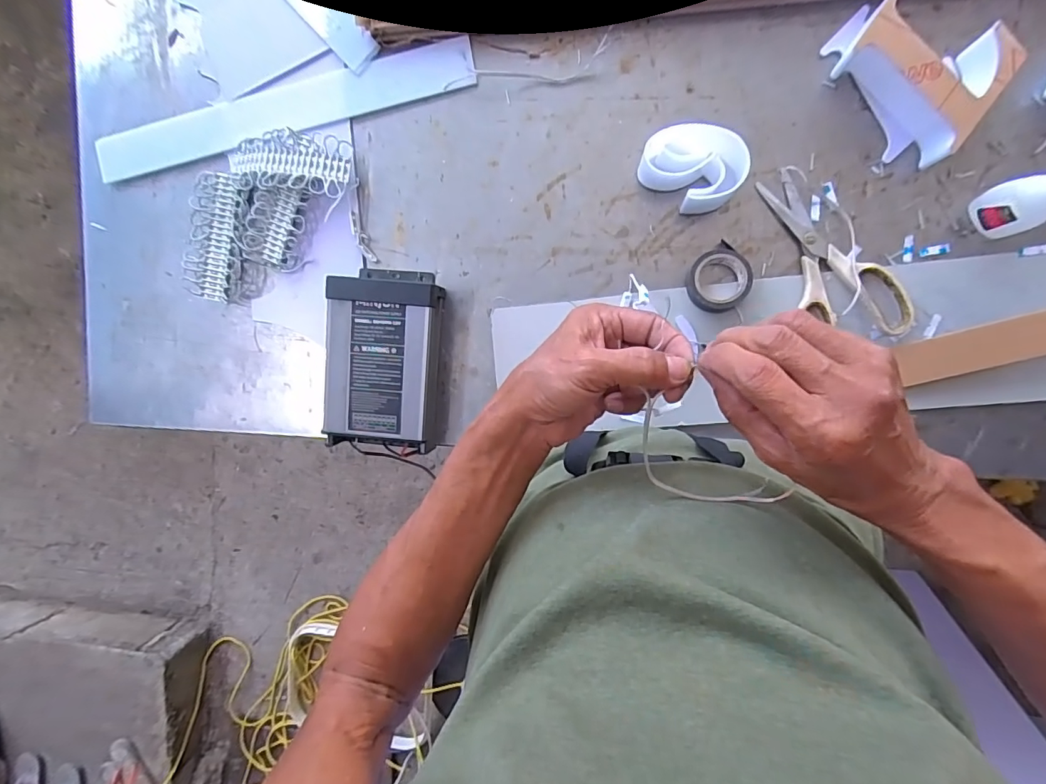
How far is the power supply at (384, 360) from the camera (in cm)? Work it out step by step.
Endpoints: (386, 269), (374, 443)
Physical span ≈ 18.6 cm
Span in the image = √((386 − 374)² + (443 − 269)²) = 174 px
Focal length ≈ 470 px
Depth = focal length × physical span / span in the image = 470 × 18.6 / 174 = 50.2 cm
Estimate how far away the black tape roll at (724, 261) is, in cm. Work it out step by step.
Endpoints: (694, 304), (743, 256)
Physical span ≈ 6.7 cm
Span in the image = √((743 − 694)² + (304 − 256)²) = 69 px
Depth = focal length × physical span / span in the image = 470 × 6.7 / 69 = 45.6 cm
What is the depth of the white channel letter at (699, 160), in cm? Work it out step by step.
Endpoints: (637, 168), (750, 167)
Physical span ≈ 10.7 cm
Span in the image = √((750 − 637)² + (168 − 167)²) = 113 px
Depth = focal length × physical span / span in the image = 470 × 10.7 / 113 = 44.5 cm
